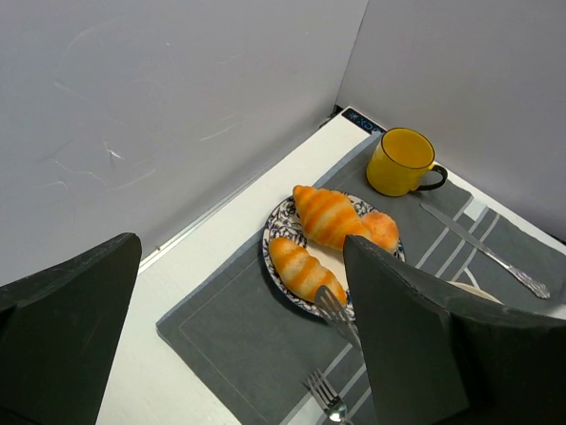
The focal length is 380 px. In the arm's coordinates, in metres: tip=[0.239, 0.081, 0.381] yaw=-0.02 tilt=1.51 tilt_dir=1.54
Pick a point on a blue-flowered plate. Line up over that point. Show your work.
Blue-flowered plate: at (284, 223)
Going straight down, the gripper lands at: (207, 392)
Error right in the image ≈ 0.100 m
Error up in the image ≈ 0.235 m
Image right, in the arm's axes = (cos(yaw), sin(yaw)) = (cos(-0.02), sin(-0.02)) = (1.000, -0.020)
Image up, in the arm's axes = (-sin(yaw), cos(yaw)) = (0.020, 1.000)
Move = error right × image right + error up × image up = 0.100 × (1.000, -0.020) + 0.235 × (0.020, 1.000) = (0.105, 0.233) m
New position = tip + move = (0.239, 0.081) + (0.105, 0.233) = (0.344, 0.314) m
Distance to move = √(0.105² + 0.233²) = 0.256 m
Lined up to begin with (within 0.02 m)? 0.256 ≥ 0.02, so no
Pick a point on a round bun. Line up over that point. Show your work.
Round bun: at (379, 226)
Going straight down, the gripper lands at: (207, 392)
Error right in the image ≈ 0.234 m
Error up in the image ≈ 0.217 m
Image right, in the arm's axes = (cos(yaw), sin(yaw)) = (cos(-0.02), sin(-0.02)) = (1.000, -0.020)
Image up, in the arm's axes = (-sin(yaw), cos(yaw)) = (0.020, 1.000)
Move = error right × image right + error up × image up = 0.234 × (1.000, -0.020) + 0.217 × (0.020, 1.000) = (0.238, 0.212) m
New position = tip + move = (0.239, 0.081) + (0.238, 0.212) = (0.477, 0.293) m
Distance to move = √(0.238² + 0.212²) = 0.319 m
Lined up to begin with (within 0.02 m)? 0.319 ≥ 0.02, so no
